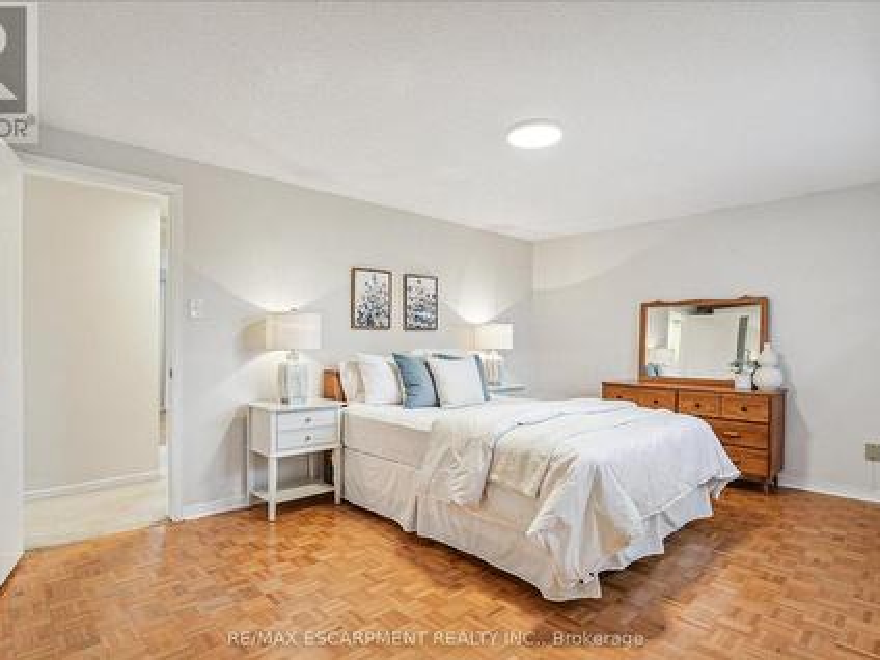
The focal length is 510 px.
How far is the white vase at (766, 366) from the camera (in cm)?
407.0
